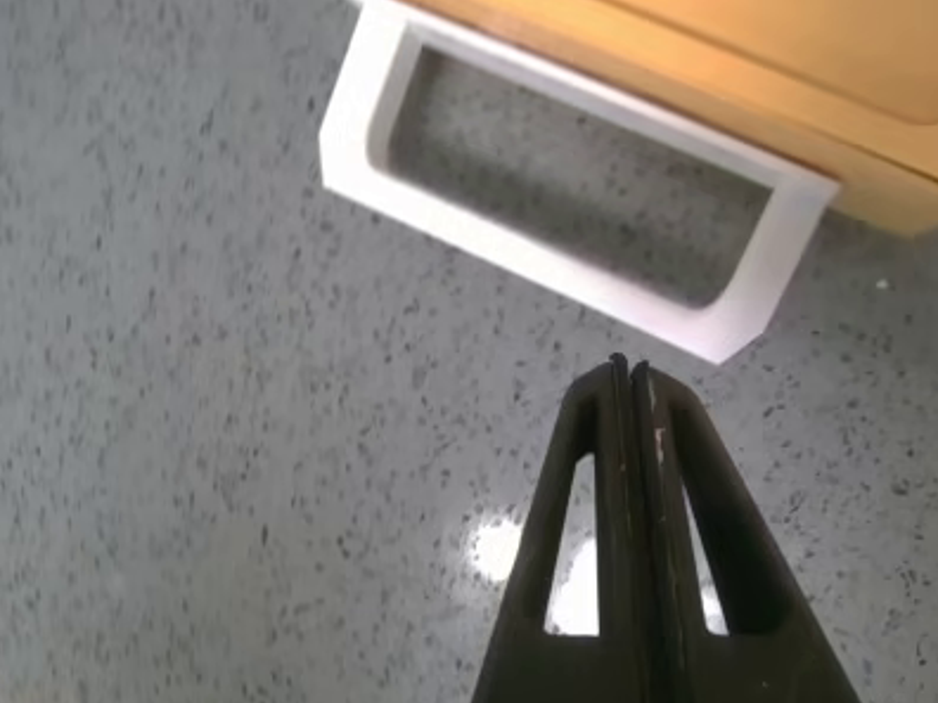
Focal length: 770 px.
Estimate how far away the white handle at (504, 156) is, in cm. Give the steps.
Physical size: about 14.6 cm
Endpoints: (336, 84), (789, 278)
Size in pixels = sqrt((789 - 336)^2 + (278 - 84)^2) = 493 px
Depth = focal length * physical size / size in pixels = 770 * 14.6 / 493 = 22.8 cm
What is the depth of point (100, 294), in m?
0.303
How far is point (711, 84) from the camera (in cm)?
17.6
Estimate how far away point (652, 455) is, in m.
0.101
